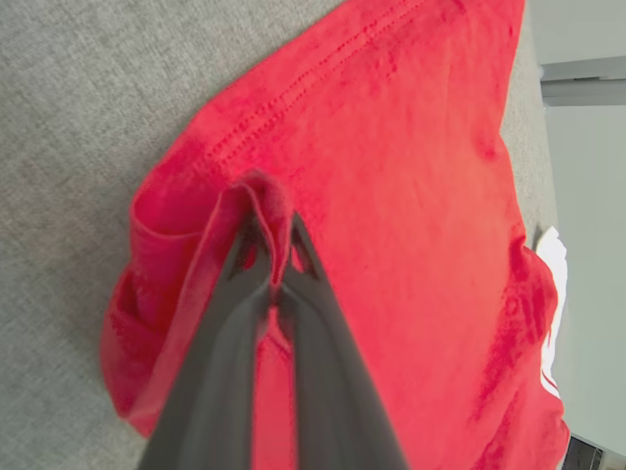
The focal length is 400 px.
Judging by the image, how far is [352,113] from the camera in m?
0.152

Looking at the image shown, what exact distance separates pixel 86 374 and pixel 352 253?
0.352 feet

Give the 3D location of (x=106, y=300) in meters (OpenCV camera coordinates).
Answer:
(-0.059, 0.019, 0.110)

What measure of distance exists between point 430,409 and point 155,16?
24.2cm

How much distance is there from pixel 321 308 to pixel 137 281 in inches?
2.30

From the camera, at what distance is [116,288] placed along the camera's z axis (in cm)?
10.9

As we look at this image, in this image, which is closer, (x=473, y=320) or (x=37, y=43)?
(x=37, y=43)

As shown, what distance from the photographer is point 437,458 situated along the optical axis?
0.872 feet

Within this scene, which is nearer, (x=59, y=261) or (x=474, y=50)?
(x=59, y=261)

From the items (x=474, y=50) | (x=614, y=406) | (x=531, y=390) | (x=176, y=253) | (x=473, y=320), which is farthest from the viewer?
(x=614, y=406)

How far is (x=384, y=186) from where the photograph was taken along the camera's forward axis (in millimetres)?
177

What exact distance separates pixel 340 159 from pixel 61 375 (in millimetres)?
116

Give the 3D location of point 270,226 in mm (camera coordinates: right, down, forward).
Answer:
(-10, -2, 95)

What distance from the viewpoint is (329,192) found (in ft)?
0.509

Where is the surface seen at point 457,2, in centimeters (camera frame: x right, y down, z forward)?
(6.2, -10.0, 17.1)

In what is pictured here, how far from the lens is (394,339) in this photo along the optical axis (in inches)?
8.17

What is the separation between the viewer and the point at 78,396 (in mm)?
111

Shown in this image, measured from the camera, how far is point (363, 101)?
154mm

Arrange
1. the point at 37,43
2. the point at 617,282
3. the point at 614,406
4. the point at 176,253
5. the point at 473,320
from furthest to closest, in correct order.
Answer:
the point at 614,406
the point at 617,282
the point at 473,320
the point at 176,253
the point at 37,43

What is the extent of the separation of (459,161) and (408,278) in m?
0.066

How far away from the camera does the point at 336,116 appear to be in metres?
0.147

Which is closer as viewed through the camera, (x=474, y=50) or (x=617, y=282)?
(x=474, y=50)

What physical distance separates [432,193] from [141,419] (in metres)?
0.158
